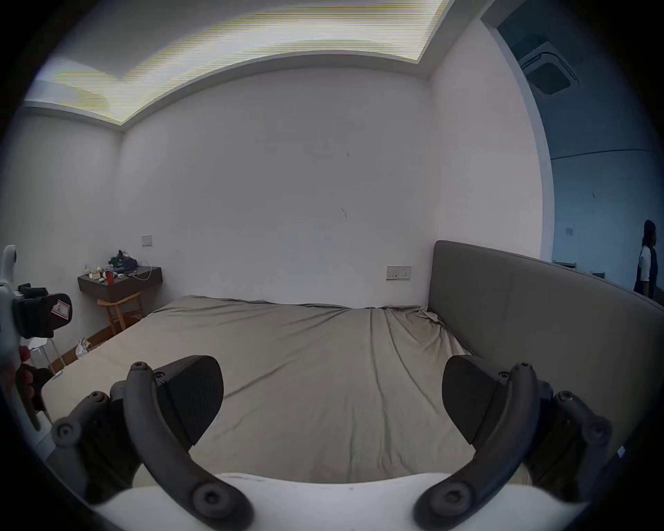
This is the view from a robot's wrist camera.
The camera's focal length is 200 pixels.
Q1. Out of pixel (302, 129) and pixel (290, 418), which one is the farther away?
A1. pixel (302, 129)

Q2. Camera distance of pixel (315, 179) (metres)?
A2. 1.20

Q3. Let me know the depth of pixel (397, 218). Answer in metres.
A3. 1.24

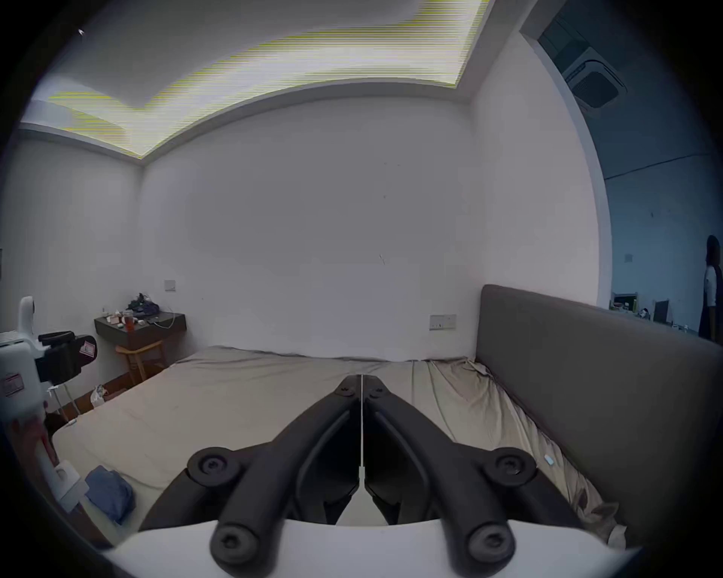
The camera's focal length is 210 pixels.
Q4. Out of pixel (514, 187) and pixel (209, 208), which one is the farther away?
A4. pixel (209, 208)

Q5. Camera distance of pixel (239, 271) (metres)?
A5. 1.33

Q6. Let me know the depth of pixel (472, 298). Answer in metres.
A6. 1.26

